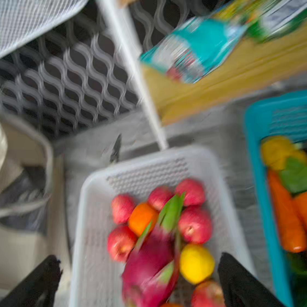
Relative to my fingers, the pink dragon fruit at (150,270) is on my right.
Along where the gripper points, the separation between its tips and the pink dragon fruit at (150,270) is 113 mm.
